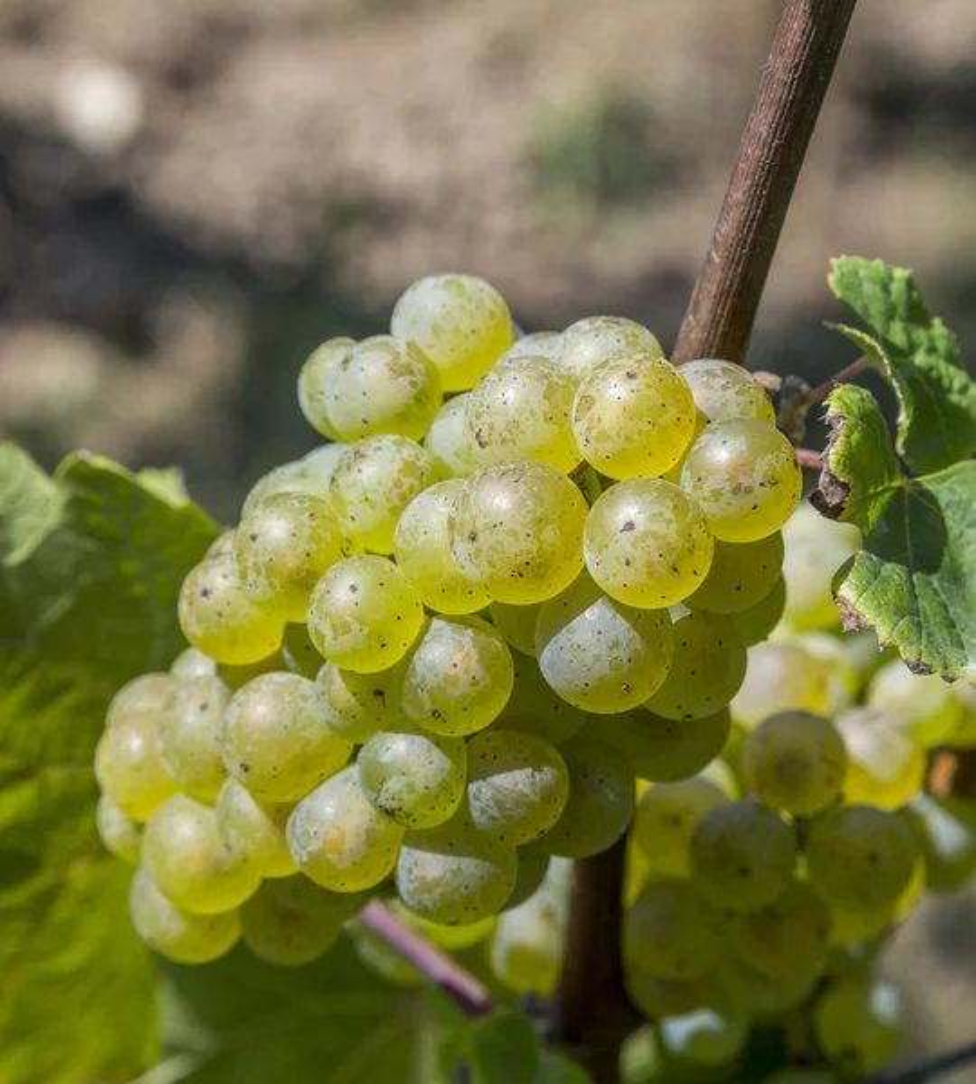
By my estimate, the yellow-green grape located at [519, 532] is 20.2 centimeters from the camera.
The breadth of the yellow-green grape located at [519, 532] is about 1.4 centimeters.
